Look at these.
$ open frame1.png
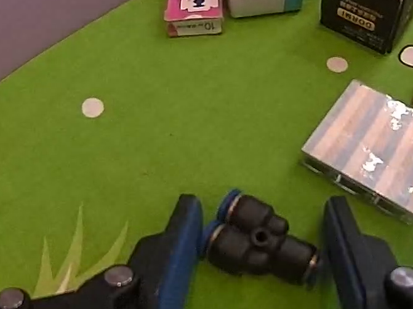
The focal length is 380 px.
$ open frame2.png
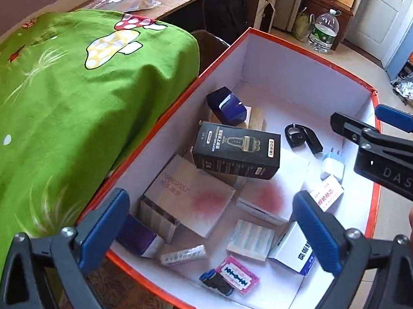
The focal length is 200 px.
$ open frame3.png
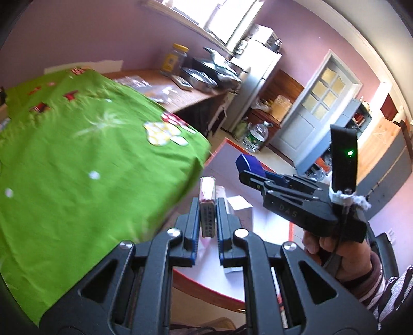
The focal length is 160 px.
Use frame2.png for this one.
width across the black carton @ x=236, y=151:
2 inches.
